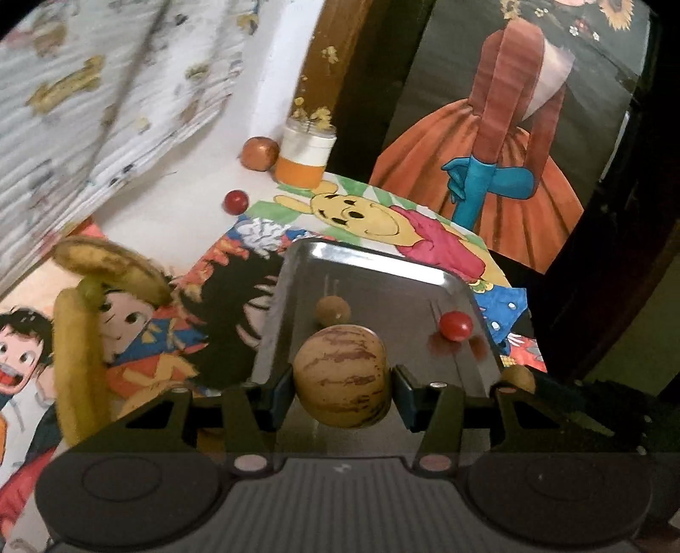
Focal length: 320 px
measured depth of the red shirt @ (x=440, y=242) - 47.2 cm
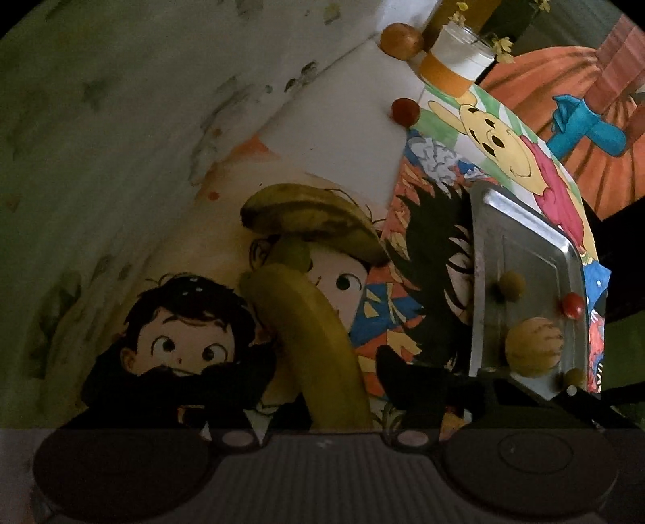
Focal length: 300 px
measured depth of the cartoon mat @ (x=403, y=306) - 20.8 cm
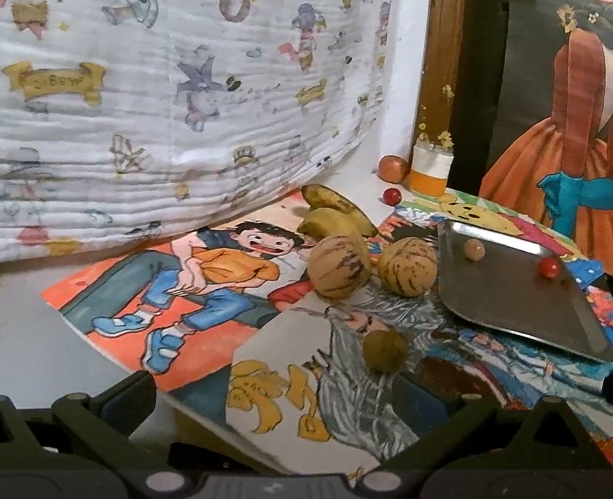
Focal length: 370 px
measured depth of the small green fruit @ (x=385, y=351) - 21.9 cm
